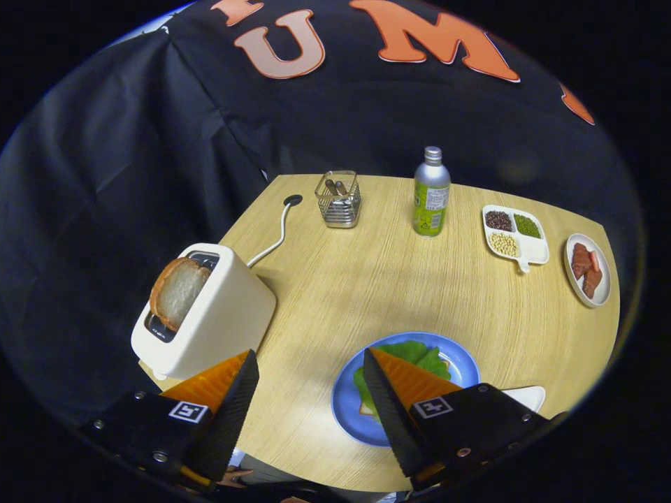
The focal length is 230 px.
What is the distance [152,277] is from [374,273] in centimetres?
77.8

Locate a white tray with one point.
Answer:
(527, 397)

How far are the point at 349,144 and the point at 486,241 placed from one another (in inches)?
21.31

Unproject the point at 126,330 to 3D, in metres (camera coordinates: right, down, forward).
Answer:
(-0.754, 0.327, 0.527)

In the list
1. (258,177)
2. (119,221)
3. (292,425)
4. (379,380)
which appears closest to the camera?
(379,380)

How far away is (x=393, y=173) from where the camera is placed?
0.693m

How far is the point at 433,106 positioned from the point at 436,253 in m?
0.430

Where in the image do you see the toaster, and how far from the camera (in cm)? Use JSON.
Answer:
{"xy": [219, 321], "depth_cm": 25.0}

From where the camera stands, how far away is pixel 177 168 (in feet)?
2.197

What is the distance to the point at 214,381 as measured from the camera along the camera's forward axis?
3.38 inches

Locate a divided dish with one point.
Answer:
(516, 234)

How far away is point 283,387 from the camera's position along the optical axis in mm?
287

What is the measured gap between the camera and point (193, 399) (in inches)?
2.55

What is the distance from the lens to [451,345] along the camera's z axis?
0.854ft

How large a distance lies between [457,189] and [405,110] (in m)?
0.278

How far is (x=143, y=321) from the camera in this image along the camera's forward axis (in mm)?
226

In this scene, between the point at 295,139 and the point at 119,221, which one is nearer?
the point at 119,221

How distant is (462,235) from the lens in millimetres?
420

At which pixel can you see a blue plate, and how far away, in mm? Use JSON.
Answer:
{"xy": [456, 363], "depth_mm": 252}

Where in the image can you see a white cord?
(276, 241)

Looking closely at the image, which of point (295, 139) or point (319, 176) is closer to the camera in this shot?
point (319, 176)

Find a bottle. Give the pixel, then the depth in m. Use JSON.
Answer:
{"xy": [431, 193], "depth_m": 0.345}

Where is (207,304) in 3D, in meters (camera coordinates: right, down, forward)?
(-0.149, 0.071, 0.232)
